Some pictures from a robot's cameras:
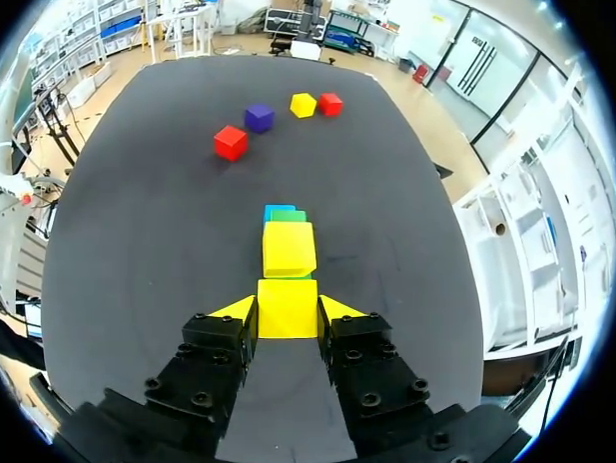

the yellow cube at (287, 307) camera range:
0.107 m
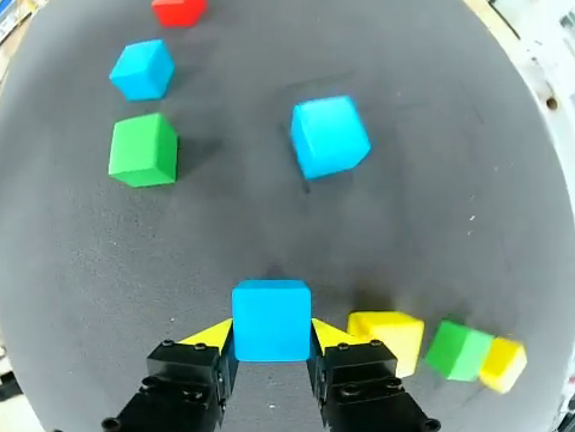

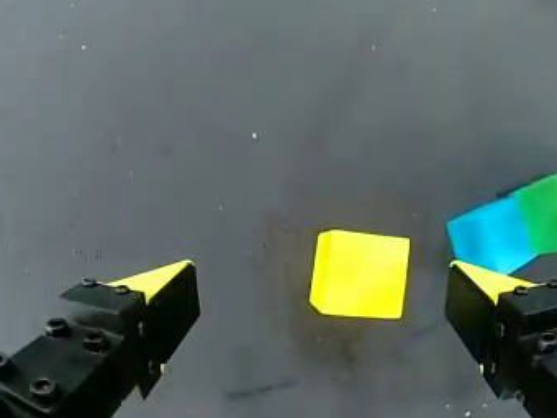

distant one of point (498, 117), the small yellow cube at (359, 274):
Point (498, 117)
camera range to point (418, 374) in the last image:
0.141 m
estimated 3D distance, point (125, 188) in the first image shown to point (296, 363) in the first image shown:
0.286 m
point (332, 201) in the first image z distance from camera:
0.257 m
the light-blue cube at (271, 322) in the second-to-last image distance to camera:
0.086 m
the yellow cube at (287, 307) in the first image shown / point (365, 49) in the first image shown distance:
4.492 m
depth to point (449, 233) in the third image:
0.150 m
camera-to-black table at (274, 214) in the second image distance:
0.135 m
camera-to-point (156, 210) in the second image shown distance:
0.132 m
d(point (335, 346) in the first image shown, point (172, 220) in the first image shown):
0.207 m
